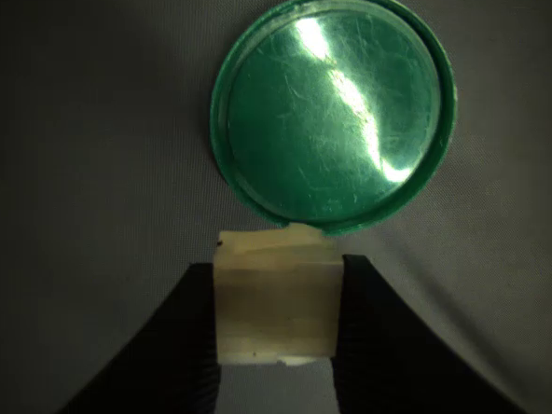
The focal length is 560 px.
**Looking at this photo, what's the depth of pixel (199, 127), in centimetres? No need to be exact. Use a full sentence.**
From the viewpoint of this photo, pixel (199, 127) is 19 centimetres away.

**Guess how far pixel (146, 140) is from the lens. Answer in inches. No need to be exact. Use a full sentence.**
The distance between the lens and pixel (146, 140) is 7 inches.

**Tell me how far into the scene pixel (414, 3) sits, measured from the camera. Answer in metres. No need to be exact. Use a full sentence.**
Pixel (414, 3) lies at roughly 0.18 metres from the camera.

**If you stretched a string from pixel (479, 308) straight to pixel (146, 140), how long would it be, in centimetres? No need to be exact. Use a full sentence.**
The distance separating pixel (479, 308) and pixel (146, 140) is roughly 14 centimetres.

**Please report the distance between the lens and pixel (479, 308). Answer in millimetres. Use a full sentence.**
The depth of pixel (479, 308) is 219 millimetres.

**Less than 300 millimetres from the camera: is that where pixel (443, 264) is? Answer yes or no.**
Yes

